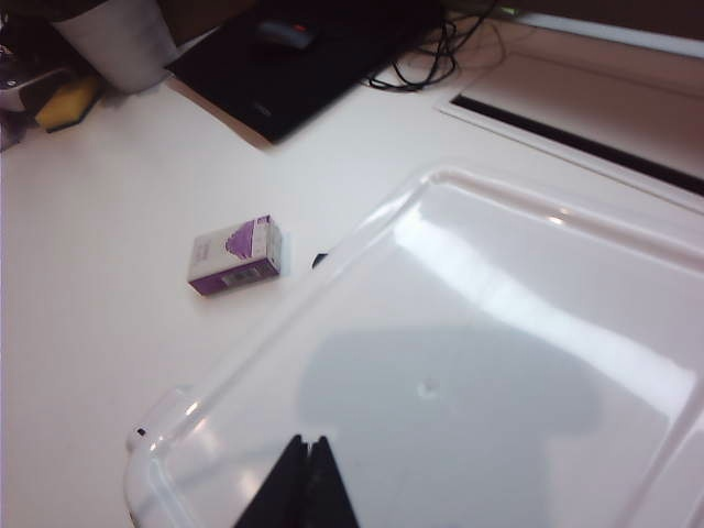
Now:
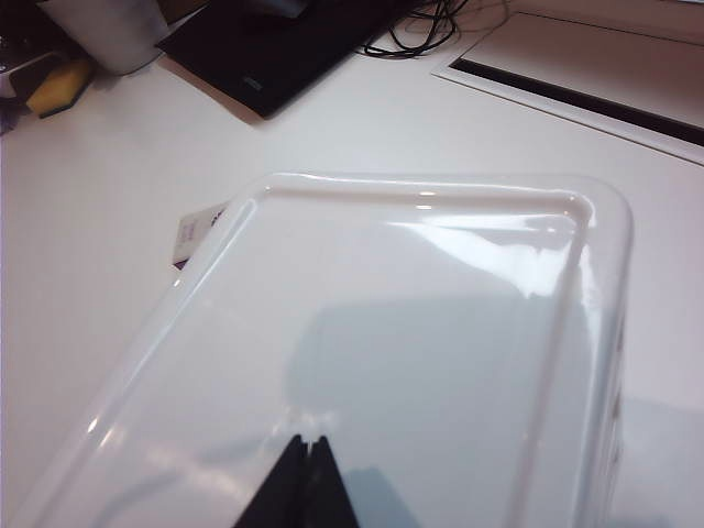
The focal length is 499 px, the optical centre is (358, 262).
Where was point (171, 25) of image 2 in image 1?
[179, 48]
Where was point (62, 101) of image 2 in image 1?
[70, 117]
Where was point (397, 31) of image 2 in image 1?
[400, 65]
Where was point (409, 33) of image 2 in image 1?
[412, 68]
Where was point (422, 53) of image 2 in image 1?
[424, 88]
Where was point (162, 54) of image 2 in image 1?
[170, 75]
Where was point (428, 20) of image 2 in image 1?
[430, 56]
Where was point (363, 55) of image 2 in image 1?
[368, 87]
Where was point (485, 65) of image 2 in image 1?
[485, 103]
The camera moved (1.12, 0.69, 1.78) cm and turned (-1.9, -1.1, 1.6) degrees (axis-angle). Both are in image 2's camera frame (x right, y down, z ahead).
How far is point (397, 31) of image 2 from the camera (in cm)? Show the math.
Same point in image 1: (400, 65)
Lens distortion: small
Corrected for the turn = (400, 65) rotated by (1.9, 1.1, -1.6) degrees = (404, 44)
Parallax in y = 44 - 31 = 13 px
Pixels from centre = 44 - 262 = -218 px
Depth = (focal length * move down - pixels from centre * move ahead) / parallax = (499 * 0.69 - (-218) * 1.78) / 13 = (344.31 - (-388.04)) / 13 = 732.35 / 13 = 56.3 cm
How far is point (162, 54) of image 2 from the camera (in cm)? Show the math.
Same point in image 1: (170, 75)
Lens distortion: small
Corrected for the turn = (170, 75) rotated by (1.9, 1.1, -1.6) degrees = (173, 63)
Parallax in x = 173 - 162 = 11 px
Pixels from centre = 173 - 358 = -185 px
Depth = (focal length * move right - pixels from centre * move ahead) / parallax = (499 * 1.12 - (-185) * 1.78) / 11 = (558.88 - (-329.3)) / 11 = 888.18 / 11 = 80.7 cm
